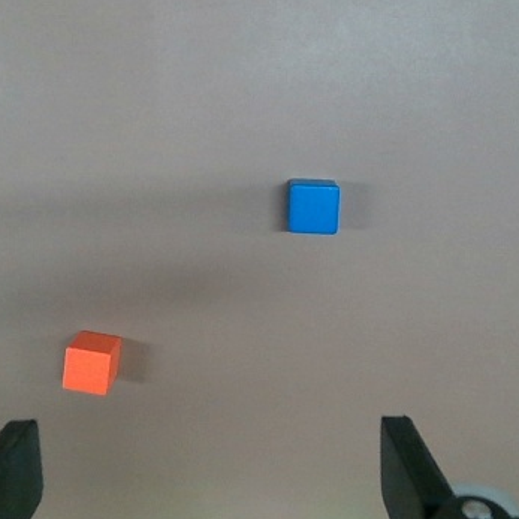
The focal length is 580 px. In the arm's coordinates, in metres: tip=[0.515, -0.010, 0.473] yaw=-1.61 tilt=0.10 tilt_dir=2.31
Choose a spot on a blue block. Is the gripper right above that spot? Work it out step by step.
Blue block: at (313, 198)
Spot straight below the gripper: (264, 191)
Offset right in the image ~ 0.050 m
Offset up in the image ~ -0.001 m
Image right, in the arm's axes = (cos(yaw), sin(yaw)) = (cos(-1.61), sin(-1.61)) = (-0.039, -0.999)
Image up, in the arm's axes = (-sin(yaw), cos(yaw)) = (0.999, -0.039)
Move = offset right * image right + offset up * image up = 0.050 * (-0.039, -0.999) + (-0.001) * (0.999, -0.039) = (-0.003, -0.050) m
Target = tip + move = (0.515, -0.010) + (-0.003, -0.050) = (0.512, -0.060) m
Length of the move = sqrt((-0.003)**2 + (-0.050)**2) = 0.050 m
Lined up (within 0.02 m)? 0.050 >= 0.02, so no
